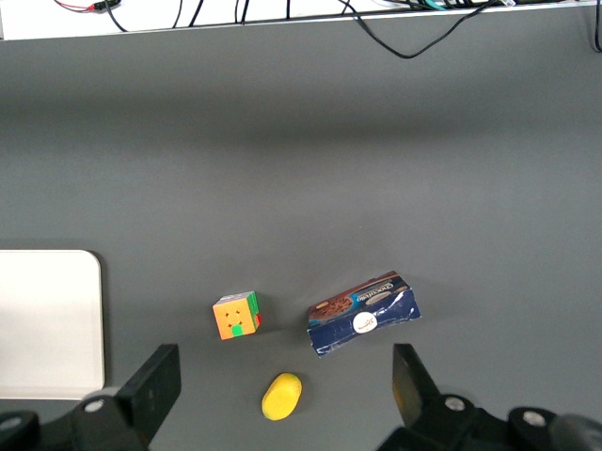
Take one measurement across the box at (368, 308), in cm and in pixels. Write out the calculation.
Physical size ≈ 15.2 cm
Edges: (309, 332), (412, 291)
Size in the image = √((412 − 309)² + (332 − 291)²) = 111 px
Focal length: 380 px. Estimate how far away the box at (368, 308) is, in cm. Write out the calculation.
Depth = focal length × physical size ÷ size in the image = 380 × 15.2 ÷ 111 = 52.0 cm
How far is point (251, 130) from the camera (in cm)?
61.3
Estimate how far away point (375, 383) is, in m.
0.629
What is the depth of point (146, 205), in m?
0.622
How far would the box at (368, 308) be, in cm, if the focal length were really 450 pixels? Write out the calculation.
Depth = focal length × physical size ÷ size in the image = 450 × 15.2 ÷ 111 = 61.6 cm
